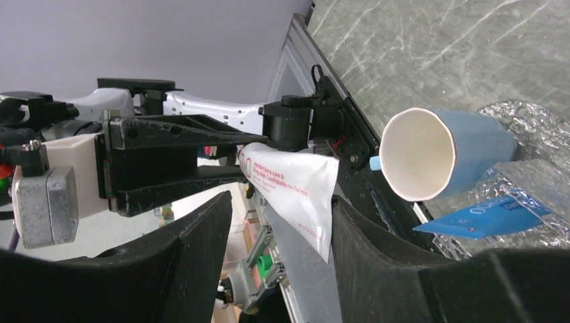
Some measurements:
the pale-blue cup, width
7.2cm
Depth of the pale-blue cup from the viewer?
30.5cm
